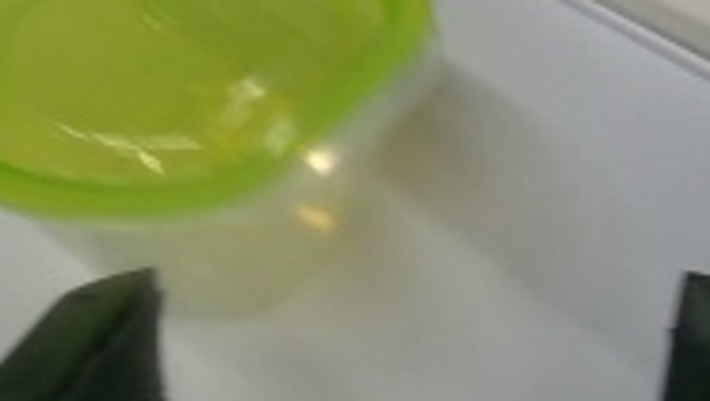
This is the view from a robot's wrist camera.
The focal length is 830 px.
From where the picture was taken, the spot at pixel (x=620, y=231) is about 7.8 in away.
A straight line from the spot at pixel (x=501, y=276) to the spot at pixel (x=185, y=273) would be 3.0 in long.
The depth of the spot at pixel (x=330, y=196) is 8.4 in.
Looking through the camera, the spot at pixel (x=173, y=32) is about 7.2 in away.
